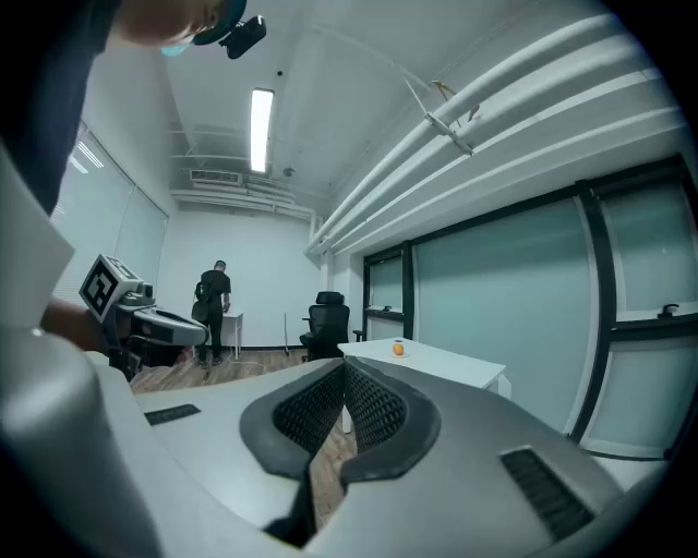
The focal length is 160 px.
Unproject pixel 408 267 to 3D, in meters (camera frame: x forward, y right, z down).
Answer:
(1.847, 0.712, -0.082)

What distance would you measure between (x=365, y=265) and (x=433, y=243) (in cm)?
124.5

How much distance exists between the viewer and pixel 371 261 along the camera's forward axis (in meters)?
2.59

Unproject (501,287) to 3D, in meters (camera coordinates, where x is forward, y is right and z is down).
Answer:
(1.009, 1.202, 0.098)

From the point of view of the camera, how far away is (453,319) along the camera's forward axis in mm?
1371

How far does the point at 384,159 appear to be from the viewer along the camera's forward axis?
1.02 meters

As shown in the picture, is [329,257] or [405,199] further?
[329,257]

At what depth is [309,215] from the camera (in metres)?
3.22

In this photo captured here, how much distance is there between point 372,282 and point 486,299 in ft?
5.61

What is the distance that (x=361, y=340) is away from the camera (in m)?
2.54

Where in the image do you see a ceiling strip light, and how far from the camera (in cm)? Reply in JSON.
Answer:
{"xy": [261, 130], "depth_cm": 132.1}

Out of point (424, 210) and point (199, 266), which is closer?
point (424, 210)

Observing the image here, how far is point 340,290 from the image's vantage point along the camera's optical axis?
113.50 inches

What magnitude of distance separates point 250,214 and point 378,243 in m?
2.74

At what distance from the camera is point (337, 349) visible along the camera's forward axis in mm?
1928

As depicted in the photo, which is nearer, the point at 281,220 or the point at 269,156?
the point at 269,156

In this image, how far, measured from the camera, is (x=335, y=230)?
2368 millimetres

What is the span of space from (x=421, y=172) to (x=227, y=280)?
9.612 ft
